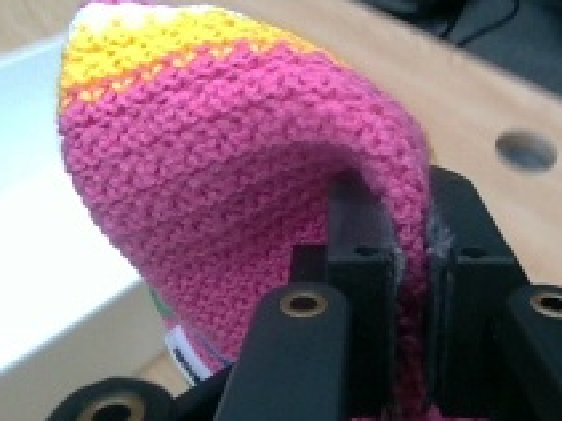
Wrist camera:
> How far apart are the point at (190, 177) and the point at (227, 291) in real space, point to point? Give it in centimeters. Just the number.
3.3
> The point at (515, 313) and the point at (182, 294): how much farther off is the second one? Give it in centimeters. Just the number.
5.8
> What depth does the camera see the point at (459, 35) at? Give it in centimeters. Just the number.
171.3
